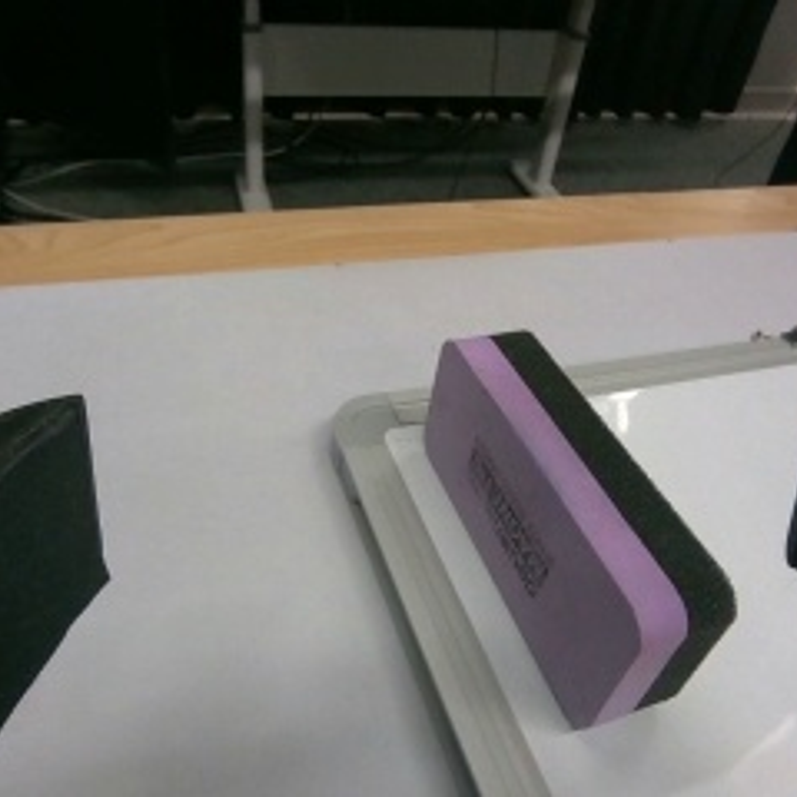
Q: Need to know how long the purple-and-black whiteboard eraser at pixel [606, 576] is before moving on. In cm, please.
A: Approx. 10.9 centimetres
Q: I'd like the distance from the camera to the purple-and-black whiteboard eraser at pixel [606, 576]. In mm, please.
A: Approx. 162 millimetres
